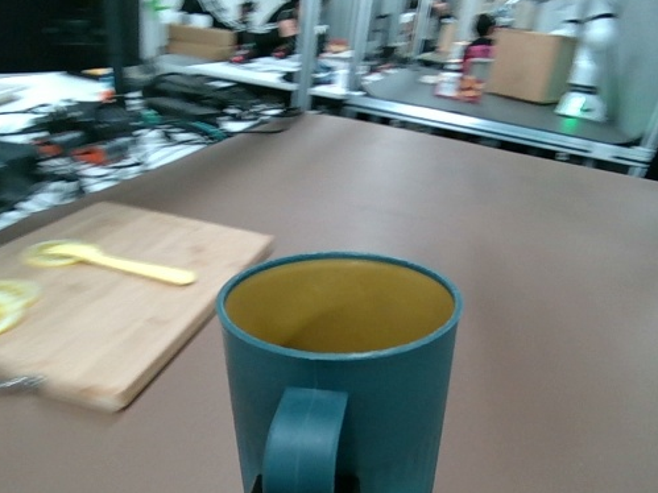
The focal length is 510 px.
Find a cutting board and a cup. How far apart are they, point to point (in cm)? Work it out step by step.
Cutting board: pixel (100, 332), depth ~ 41.8 cm
Cup: pixel (338, 339), depth ~ 19.9 cm
Offset in the image plane ~ 19.5 cm
Depth offset = 41.8 - 19.9 = 21.9 cm
Distance = sqrt(offset in the image plane**2 + depth offset**2) = sqrt(19.5**2 + 21.9**2) = 29.3 cm
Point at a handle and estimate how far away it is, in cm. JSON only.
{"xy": [302, 442], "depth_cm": 12.4}
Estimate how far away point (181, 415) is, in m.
0.372
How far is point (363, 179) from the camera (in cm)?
97.0
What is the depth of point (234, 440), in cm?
35.9
